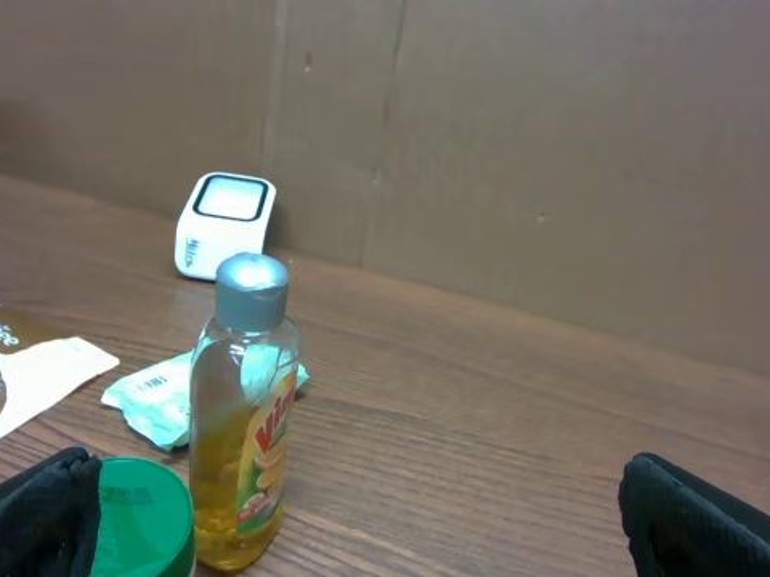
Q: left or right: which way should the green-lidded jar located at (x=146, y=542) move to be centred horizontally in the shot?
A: Right.
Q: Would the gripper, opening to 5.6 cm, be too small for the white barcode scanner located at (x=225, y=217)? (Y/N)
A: Y.
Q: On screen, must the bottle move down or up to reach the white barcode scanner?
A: Up.
